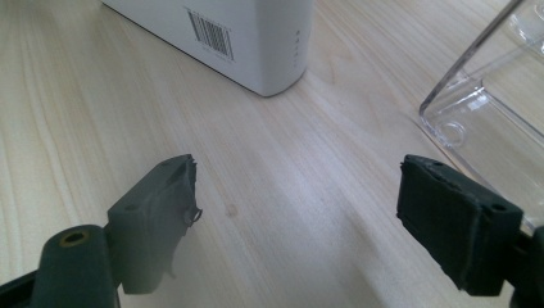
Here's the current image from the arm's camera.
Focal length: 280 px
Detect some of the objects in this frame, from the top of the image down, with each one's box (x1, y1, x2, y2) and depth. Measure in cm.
- clear plastic holder: [420, 0, 544, 232]; 15.4 cm
- white box: [103, 0, 313, 96]; 12.8 cm

